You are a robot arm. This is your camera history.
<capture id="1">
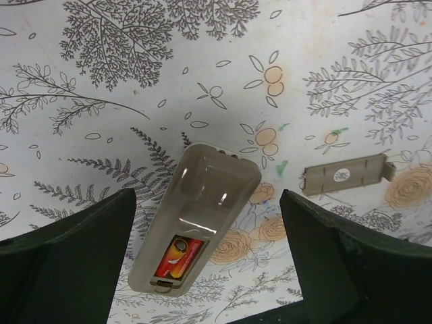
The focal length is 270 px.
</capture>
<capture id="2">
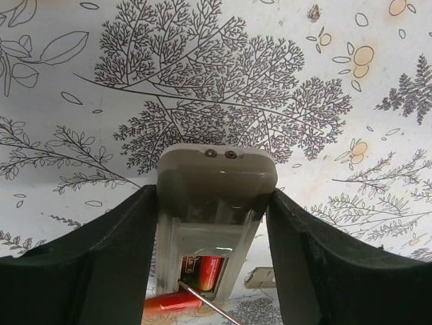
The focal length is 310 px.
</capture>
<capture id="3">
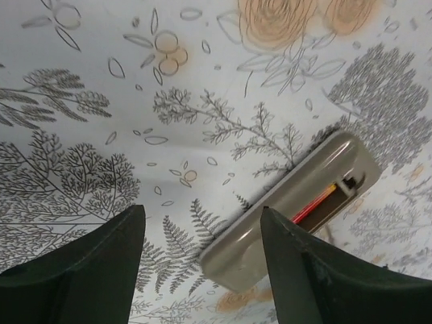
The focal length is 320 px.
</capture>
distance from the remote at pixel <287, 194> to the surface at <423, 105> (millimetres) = 117
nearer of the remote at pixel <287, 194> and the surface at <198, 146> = surface at <198, 146>
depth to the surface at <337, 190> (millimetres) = 198
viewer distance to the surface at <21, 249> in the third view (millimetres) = 156
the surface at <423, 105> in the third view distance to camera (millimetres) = 220
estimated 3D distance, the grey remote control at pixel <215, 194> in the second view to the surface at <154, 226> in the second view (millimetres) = 32
